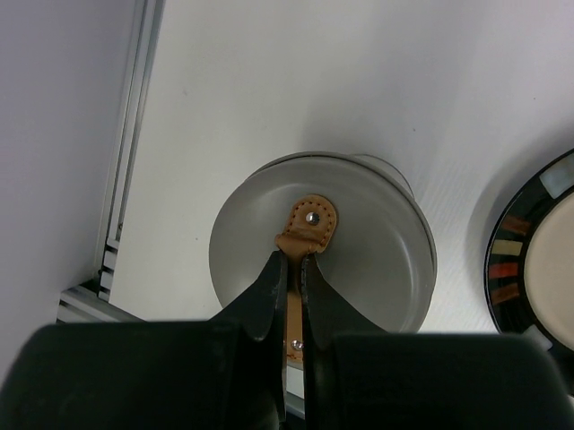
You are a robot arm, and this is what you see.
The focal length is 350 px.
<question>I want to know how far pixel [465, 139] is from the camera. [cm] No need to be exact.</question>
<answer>Roughly 29 cm.</answer>
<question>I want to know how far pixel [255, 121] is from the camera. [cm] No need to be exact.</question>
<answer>Roughly 34 cm.</answer>
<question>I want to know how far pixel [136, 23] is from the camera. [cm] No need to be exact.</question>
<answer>Roughly 38 cm.</answer>
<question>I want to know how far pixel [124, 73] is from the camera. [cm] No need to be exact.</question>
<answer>Roughly 40 cm.</answer>
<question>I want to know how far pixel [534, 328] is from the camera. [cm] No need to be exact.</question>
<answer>Roughly 29 cm.</answer>
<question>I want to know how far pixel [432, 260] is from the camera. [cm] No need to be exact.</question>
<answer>Roughly 15 cm.</answer>
